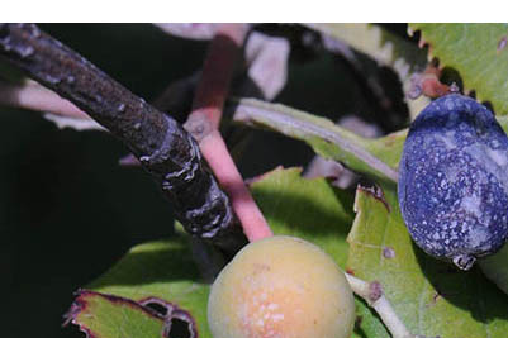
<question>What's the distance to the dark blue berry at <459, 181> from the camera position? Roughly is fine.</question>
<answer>Somewhere near 9 cm.</answer>
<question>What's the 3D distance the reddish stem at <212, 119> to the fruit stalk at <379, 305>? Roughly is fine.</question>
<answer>About 2 cm.</answer>
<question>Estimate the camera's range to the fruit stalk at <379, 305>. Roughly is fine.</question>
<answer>Its depth is about 10 cm.</answer>
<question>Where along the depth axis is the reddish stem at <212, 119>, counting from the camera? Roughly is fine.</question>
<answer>It's 10 cm away.</answer>
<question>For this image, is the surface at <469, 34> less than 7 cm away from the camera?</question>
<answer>No.</answer>
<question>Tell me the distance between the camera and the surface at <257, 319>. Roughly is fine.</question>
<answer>9 cm or so.</answer>
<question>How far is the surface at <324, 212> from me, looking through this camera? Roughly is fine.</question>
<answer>It's 11 cm away.</answer>
